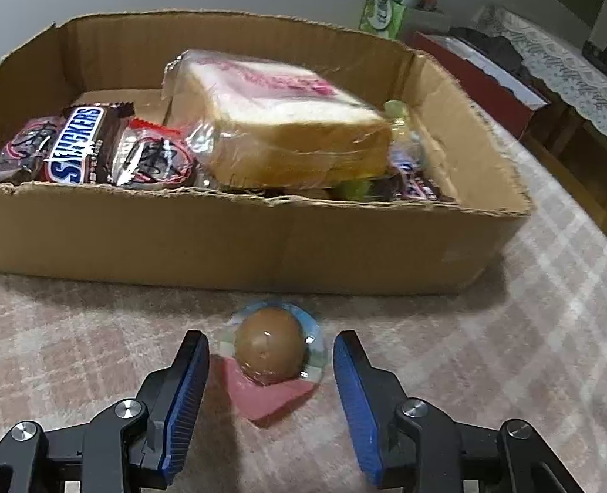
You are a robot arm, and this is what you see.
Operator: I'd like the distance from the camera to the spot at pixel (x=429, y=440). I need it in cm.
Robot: 6.7 cm
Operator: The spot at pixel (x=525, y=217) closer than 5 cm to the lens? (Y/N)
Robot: N
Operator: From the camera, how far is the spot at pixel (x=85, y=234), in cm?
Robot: 10.3 cm
